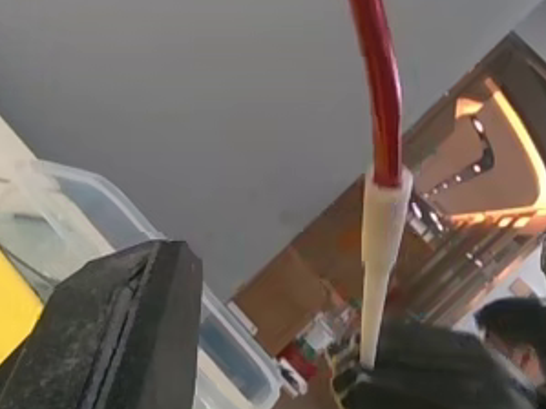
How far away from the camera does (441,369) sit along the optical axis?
119 mm

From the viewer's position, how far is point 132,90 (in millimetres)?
791

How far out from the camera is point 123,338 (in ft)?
0.219

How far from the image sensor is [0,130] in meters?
0.648

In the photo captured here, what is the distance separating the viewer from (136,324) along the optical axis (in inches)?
2.69

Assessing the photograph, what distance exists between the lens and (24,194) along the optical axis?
41.8 cm

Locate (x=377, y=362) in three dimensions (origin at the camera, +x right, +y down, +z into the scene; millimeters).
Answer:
(17, 26, 118)

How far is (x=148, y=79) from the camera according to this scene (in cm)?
79.2

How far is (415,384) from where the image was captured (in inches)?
4.25

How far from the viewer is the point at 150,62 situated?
787 millimetres

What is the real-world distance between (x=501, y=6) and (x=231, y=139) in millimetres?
393

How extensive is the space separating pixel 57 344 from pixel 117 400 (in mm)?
11

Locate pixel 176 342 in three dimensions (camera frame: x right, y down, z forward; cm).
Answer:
(-1.0, 1.5, 7.6)

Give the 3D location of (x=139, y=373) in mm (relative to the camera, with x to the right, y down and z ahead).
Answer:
(-12, 15, 64)
